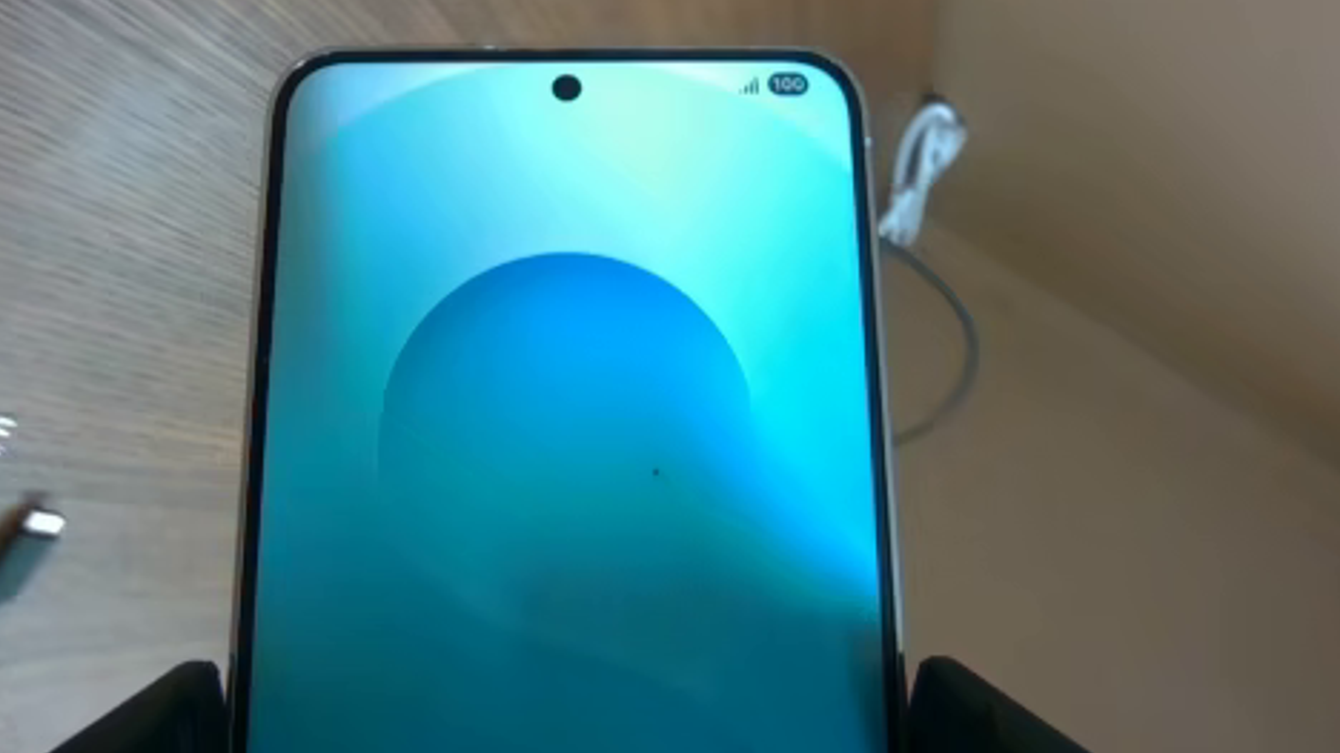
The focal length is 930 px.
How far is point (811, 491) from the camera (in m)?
0.092
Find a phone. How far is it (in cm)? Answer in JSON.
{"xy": [571, 662], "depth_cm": 8.9}
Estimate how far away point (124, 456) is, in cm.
26.7
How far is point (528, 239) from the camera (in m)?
0.095
